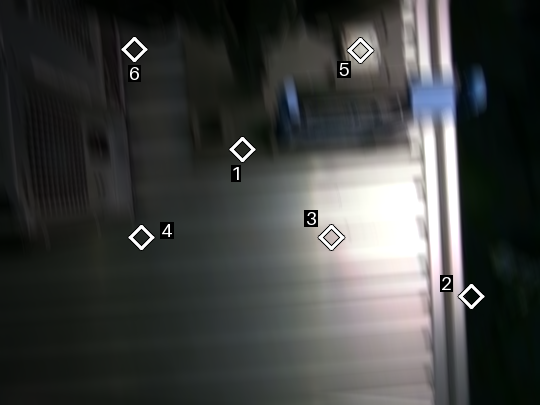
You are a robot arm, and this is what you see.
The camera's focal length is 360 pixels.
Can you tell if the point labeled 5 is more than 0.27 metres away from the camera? yes
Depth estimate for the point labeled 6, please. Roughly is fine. about 0.36 metres
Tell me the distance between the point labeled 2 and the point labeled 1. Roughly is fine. about 1.19 metres
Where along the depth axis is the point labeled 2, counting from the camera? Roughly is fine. about 1.23 metres
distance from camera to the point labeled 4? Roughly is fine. about 0.37 metres
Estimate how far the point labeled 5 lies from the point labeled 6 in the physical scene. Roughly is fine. about 0.22 metres
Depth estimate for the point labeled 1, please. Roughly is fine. about 0.36 metres
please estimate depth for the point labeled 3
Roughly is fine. about 0.37 metres
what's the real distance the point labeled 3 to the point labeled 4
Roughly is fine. about 0.19 metres
